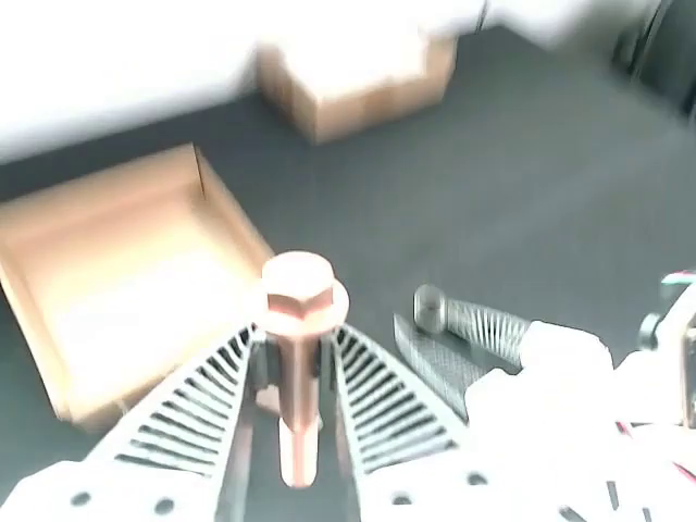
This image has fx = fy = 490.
Checking: how far is the spot at (193, 206) from my camera right now? Around 506 millimeters.
Which is at a greater distance from the camera, the spot at (251, 188) or the spot at (206, 266)? The farther one is the spot at (251, 188).
What's the distance to the spot at (461, 211) from the camera position? 549 millimeters.
Relative to the camera, is the spot at (40, 380) farther off than the spot at (378, 159)? (yes/no) No
